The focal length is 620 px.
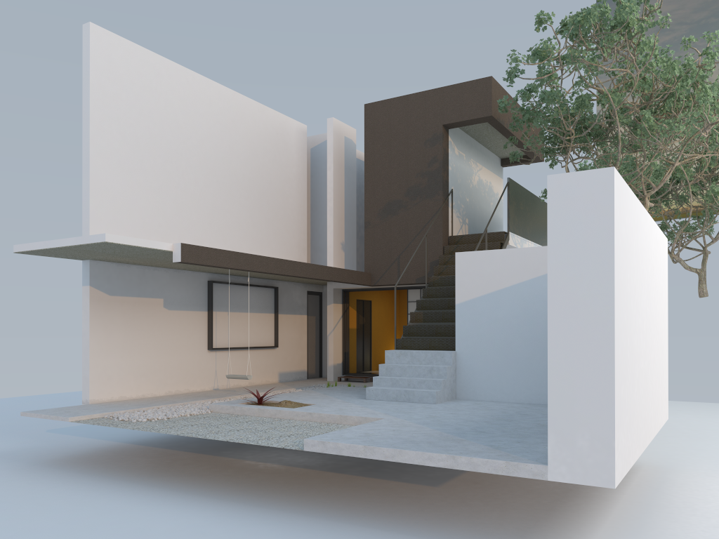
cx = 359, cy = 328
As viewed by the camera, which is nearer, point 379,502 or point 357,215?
point 379,502

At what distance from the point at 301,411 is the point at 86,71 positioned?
6198 mm

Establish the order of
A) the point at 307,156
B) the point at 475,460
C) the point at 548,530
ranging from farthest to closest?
the point at 307,156
the point at 548,530
the point at 475,460

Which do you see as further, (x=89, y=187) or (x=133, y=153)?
(x=133, y=153)

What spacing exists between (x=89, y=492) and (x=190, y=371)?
14.2ft

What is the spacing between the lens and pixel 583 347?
15.3 ft

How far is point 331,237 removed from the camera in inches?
536

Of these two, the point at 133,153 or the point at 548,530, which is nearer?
the point at 548,530

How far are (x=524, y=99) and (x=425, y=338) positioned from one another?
431 cm

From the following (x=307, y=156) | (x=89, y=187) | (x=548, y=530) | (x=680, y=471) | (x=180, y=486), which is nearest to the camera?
(x=548, y=530)

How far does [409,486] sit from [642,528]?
2.52 meters

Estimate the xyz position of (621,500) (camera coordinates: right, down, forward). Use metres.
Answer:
(2.78, 1.83, 6.58)

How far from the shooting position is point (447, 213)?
12.1 meters

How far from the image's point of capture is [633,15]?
770cm

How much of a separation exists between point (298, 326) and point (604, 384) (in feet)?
32.2

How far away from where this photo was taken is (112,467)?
820 centimetres

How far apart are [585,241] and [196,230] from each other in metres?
8.15

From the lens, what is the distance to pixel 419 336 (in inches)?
404

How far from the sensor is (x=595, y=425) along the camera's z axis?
460cm

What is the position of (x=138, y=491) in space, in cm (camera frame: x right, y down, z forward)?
(-247, 183, 694)

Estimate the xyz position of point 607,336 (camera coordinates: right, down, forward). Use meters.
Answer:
(1.82, 0.06, 4.56)

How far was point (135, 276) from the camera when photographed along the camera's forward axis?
10093 millimetres

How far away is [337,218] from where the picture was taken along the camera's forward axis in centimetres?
1374
